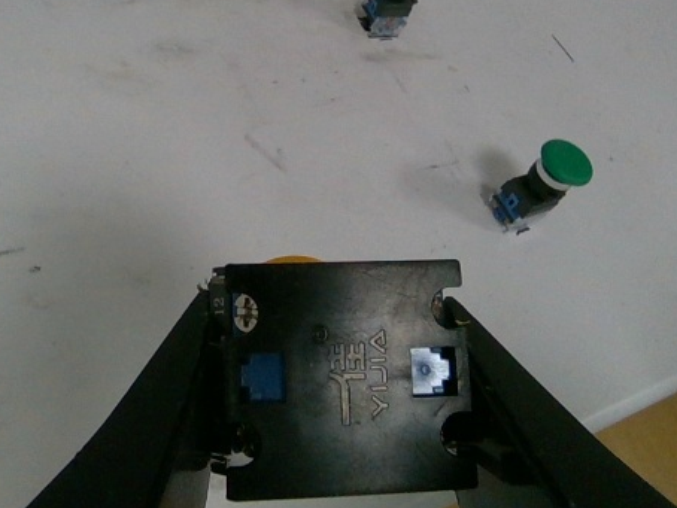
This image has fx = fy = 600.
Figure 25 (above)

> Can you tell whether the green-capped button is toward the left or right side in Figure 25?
right
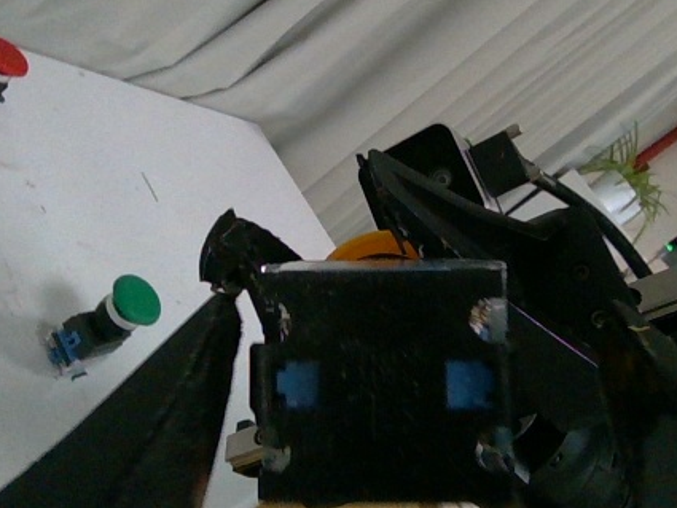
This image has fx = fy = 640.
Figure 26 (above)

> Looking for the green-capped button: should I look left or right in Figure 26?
left
